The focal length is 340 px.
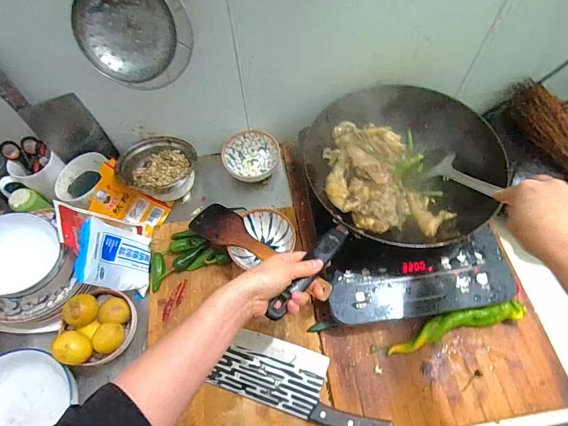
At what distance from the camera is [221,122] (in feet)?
2.276

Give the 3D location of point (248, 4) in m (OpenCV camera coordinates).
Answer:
(-0.053, -0.309, 0.510)

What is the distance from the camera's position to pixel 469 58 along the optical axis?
2.127 ft

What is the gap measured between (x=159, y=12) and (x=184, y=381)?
41.4 centimetres

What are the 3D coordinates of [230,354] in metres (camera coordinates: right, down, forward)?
(-0.084, 0.224, 0.544)

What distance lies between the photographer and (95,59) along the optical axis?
16.43 inches

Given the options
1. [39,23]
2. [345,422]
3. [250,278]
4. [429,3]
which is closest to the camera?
[250,278]

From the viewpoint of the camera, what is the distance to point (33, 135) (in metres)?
0.622

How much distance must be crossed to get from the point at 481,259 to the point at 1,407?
782 millimetres

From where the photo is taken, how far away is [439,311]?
539mm

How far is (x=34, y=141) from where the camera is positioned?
2.058ft

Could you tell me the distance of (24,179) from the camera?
62.0 centimetres

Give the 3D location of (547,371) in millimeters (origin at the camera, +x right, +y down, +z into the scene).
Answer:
(405, 243, 529)

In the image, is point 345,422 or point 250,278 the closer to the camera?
point 250,278

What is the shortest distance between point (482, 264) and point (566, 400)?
22.3 cm

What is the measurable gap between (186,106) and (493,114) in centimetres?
65.7

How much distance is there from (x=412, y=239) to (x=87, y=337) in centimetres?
53.5

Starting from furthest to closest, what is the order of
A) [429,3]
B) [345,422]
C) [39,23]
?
[39,23], [429,3], [345,422]

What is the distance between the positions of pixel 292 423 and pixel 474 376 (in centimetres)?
28.7

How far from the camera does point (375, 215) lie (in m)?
0.533

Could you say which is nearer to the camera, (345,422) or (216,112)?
(345,422)

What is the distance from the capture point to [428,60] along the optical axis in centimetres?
63.2

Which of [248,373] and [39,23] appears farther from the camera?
[39,23]
